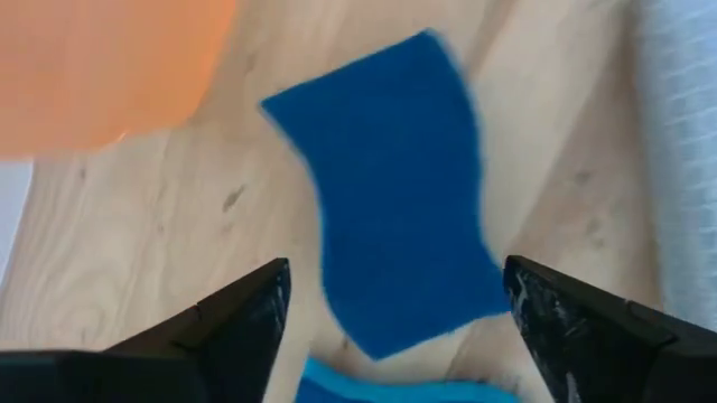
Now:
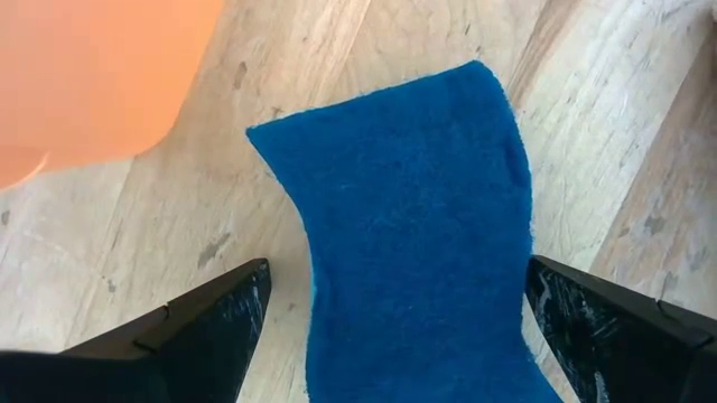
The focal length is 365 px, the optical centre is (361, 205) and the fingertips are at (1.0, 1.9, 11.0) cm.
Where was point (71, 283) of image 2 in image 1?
[131, 223]
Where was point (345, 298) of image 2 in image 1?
[345, 226]
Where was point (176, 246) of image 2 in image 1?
[206, 196]
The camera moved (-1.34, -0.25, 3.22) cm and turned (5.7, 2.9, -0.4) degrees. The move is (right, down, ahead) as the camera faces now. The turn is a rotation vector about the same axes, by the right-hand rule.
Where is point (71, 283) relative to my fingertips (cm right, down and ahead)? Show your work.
In image 1: (131, 223)
Lens distortion: small
Without the rotation = (131, 223) rotated by (-5.7, -2.9, 0.4) degrees = (102, 259)
Shift in x = 102 - 71 = 31 px
Pixels from centre = 102 - 361 = -259 px
Depth = (focal length * move right - pixels from centre * move ahead) / shift = (365 * (-1.34) - (-259) * 3.22) / 31 = (-489.1 - (-833.98)) / 31 = 344.88 / 31 = 11.1 cm
Right of the camera ~ -9.0 cm
Down from the camera ~ 2.4 cm
Offset = (right, down, depth) - fingertips = (-9.0, 2.4, 11.1) - (1.0, 1.9, 11.0) = (-10.0, 0.5, 0.1) cm
Would closing now pinch that exact spot? no
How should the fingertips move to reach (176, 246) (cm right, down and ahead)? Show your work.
In image 1: (206, 196)
Lens distortion: small
Without the rotation = (206, 196) rotated by (-5.7, -2.9, 0.4) degrees = (183, 231)
Shift in y = 231 - 246 = -15 px
Pixels from centre = 231 - 205 = 26 px
Depth = (focal length * move down - pixels from centre * move ahead) / shift = (365 * (-0.25) - 26 * 3.22) / (-15) = (-91.25 - 83.72) / (-15) = -174.97 / (-15) = 11.7 cm
Right of the camera = (x - centre x) * depth / focal length = (176 - 361) * 11.7 / 365 = -5.9 cm
Down from the camera = (y - centre y) * depth / focal length = (246 - 205) * 11.7 / 365 = 1.3 cm
Offset = (right, down, depth) - fingertips = (-5.9, 1.3, 11.7) - (1.0, 1.9, 11.0) = (-6.9, -0.6, 0.7) cm
Would closing now pinch that exact spot? no
